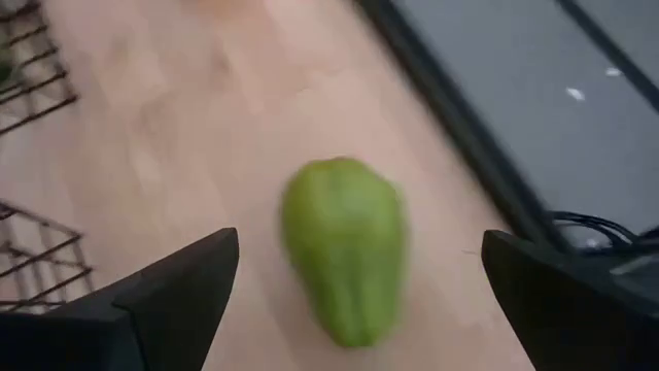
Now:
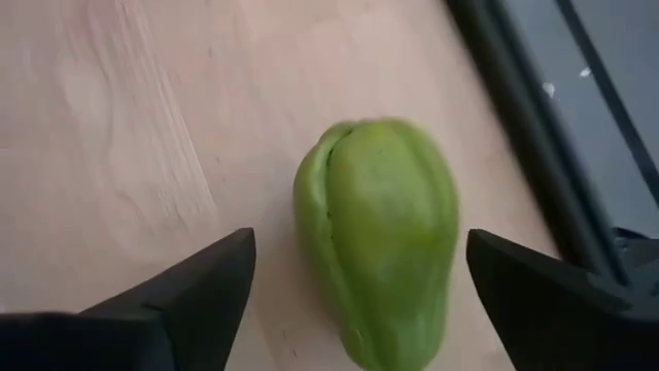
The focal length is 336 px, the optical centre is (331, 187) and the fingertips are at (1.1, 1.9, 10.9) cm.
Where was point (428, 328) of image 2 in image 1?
[381, 302]
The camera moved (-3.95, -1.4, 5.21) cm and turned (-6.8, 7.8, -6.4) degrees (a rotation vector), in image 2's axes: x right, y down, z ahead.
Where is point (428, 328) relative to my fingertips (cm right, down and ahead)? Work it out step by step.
In image 1: (381, 302)
Lens distortion: small
With the camera's turn undone = (381, 302) rotated by (6.8, -7.8, 6.4) degrees = (324, 260)
Shift in x = 324 - 428 = -104 px
Pixels from centre = 324 - 331 = -7 px
Depth = (focal length × move right - pixels from centre × move ahead) / shift = (336 × (-3.95) - (-7) × 5.21) / (-104) = (-1327.2 - (-36.47)) / (-104) = -1290.73 / (-104) = 12.4 cm
Right of the camera = (x - centre x) × depth / focal length = (428 - 331) × 12.4 / 336 = 3.6 cm
Down from the camera = (y - centre y) × depth / focal length = (328 - 187) × 12.4 / 336 = 5.2 cm
From the fingertips = (right, down, depth) - fingertips = (3.6, 5.2, 12.4) - (1.1, 1.9, 10.9) = (2.5, 3.3, 1.5) cm
Between the fingers? no
